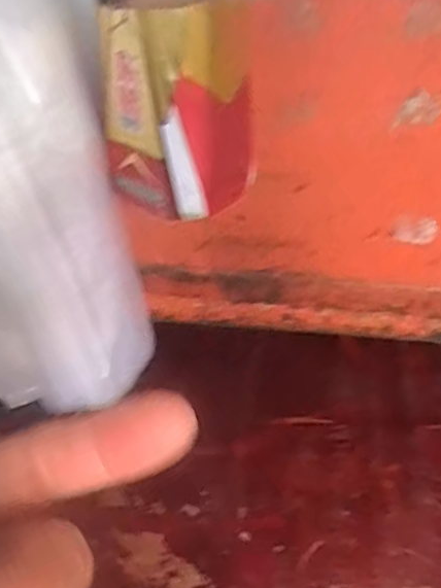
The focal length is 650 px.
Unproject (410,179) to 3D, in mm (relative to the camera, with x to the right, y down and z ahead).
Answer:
(111, -67, 381)

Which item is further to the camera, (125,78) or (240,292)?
(240,292)

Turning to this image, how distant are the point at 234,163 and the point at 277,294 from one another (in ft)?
0.41

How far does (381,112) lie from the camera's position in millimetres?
360

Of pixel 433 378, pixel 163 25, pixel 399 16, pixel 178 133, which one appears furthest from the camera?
pixel 433 378

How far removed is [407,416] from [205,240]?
22.8cm

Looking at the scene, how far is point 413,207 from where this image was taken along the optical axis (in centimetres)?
39.2

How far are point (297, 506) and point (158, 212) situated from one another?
0.785ft

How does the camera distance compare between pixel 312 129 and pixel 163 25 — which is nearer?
pixel 163 25

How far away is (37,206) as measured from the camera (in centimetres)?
29.4

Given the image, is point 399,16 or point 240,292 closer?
point 399,16

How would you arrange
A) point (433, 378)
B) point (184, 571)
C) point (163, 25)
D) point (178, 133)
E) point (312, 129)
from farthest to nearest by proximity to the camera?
point (433, 378)
point (184, 571)
point (312, 129)
point (178, 133)
point (163, 25)

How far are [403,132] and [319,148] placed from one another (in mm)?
47

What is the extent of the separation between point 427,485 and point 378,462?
3.7 centimetres

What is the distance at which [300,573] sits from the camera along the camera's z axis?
408 mm

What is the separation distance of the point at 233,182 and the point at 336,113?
7.7 centimetres

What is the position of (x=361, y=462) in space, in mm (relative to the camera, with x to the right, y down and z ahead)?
(104, 125, 477)

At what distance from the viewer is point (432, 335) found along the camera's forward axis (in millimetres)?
425

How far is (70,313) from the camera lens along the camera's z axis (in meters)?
0.34

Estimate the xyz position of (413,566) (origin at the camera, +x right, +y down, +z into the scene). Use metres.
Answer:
(0.125, 0.176, 0.412)

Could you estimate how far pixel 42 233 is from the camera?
0.30 m

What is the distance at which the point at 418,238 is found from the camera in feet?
1.33

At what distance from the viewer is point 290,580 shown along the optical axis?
40.5cm
